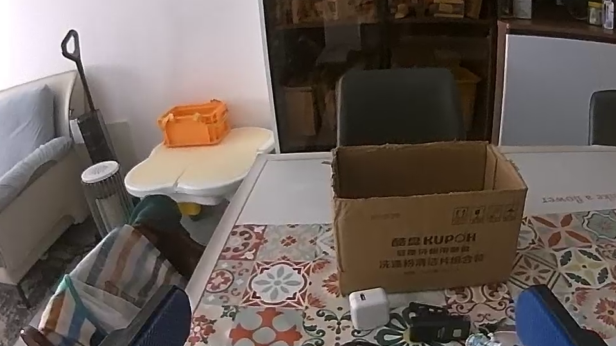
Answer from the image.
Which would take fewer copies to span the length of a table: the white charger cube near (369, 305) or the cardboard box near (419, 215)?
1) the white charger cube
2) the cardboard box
2)
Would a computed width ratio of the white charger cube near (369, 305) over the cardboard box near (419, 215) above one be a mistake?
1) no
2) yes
2)
